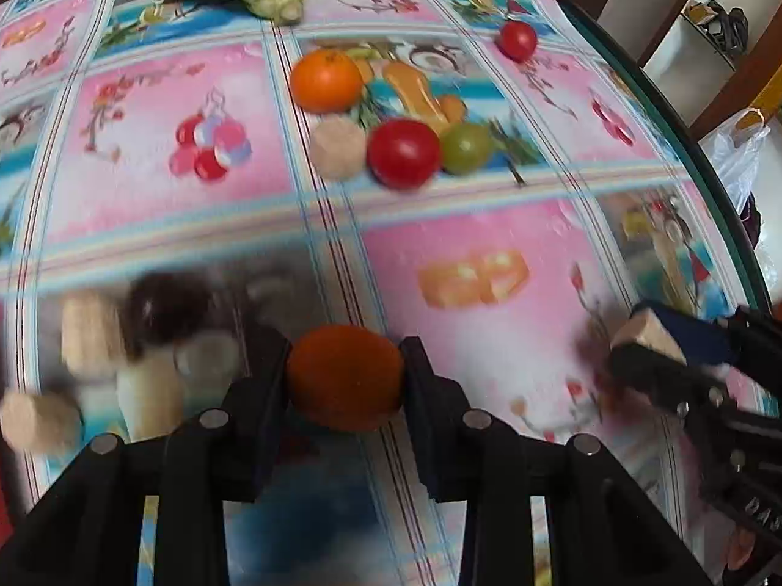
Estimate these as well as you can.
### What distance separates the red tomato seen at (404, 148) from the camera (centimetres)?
About 14.1 centimetres

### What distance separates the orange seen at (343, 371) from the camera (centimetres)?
About 9.2 centimetres

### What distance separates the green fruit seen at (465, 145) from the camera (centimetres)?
About 15.5 centimetres

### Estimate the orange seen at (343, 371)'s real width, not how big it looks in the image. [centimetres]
About 3.1 centimetres

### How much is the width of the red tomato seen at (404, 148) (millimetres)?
About 30 millimetres

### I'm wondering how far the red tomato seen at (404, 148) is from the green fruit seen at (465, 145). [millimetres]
About 33 millimetres

